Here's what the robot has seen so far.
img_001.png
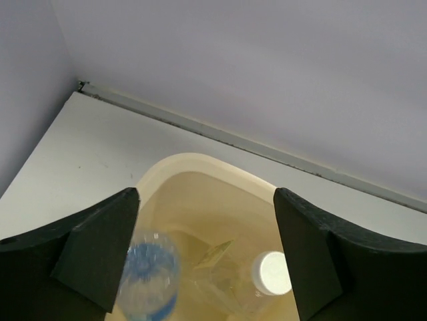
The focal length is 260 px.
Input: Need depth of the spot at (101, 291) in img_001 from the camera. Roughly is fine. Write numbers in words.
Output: ten centimetres
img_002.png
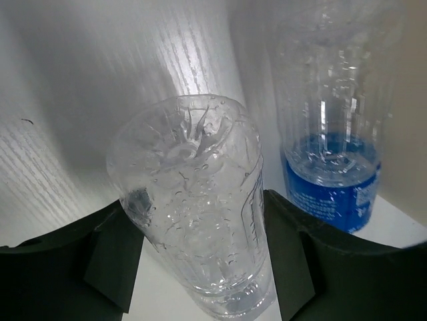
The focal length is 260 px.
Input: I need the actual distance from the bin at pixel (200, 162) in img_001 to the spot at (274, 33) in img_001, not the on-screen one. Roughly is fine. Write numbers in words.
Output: twenty-four centimetres
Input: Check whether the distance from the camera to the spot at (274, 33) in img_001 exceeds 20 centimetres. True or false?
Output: true
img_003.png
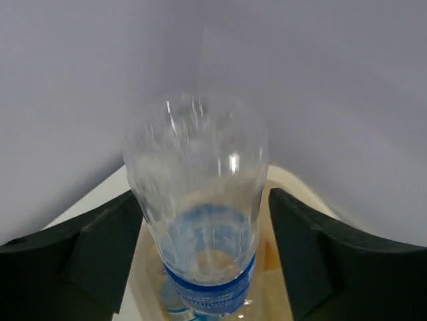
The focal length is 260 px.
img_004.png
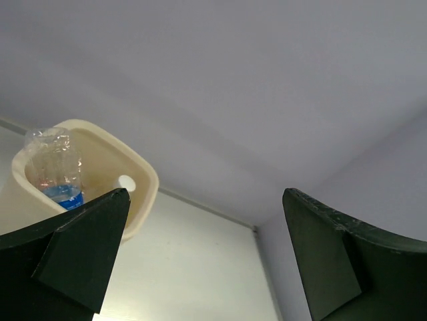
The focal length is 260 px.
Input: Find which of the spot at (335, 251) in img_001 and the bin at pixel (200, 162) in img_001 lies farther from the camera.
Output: the bin at pixel (200, 162) in img_001
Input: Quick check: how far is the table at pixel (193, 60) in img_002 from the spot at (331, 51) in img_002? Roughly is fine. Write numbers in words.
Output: ten centimetres
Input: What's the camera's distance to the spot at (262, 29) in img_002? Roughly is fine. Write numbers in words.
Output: fifteen centimetres
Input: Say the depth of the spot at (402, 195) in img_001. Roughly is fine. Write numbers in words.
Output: sixty-two centimetres
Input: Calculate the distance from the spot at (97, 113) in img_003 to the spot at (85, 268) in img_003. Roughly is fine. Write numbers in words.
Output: forty-one centimetres
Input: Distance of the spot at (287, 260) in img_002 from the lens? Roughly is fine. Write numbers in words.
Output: ten centimetres
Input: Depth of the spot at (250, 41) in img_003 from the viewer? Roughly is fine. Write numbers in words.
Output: forty-eight centimetres
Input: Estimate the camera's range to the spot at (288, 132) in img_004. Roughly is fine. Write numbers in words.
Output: eighty-six centimetres
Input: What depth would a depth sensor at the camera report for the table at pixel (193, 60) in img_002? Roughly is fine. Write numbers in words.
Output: fourteen centimetres
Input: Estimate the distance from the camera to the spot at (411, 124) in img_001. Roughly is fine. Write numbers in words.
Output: forty-three centimetres
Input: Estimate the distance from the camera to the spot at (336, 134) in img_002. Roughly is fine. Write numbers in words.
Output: twenty centimetres
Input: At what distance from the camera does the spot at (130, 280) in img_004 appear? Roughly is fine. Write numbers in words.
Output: sixty-three centimetres
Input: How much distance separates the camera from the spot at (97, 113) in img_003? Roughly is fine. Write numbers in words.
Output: forty-four centimetres
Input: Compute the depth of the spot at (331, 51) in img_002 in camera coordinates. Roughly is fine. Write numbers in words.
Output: eighteen centimetres
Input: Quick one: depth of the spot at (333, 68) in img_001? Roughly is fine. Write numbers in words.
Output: thirty-nine centimetres
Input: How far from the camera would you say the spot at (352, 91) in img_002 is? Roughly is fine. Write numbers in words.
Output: twenty-one centimetres
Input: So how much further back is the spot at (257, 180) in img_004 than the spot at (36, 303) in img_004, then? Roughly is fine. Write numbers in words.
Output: ninety-three centimetres
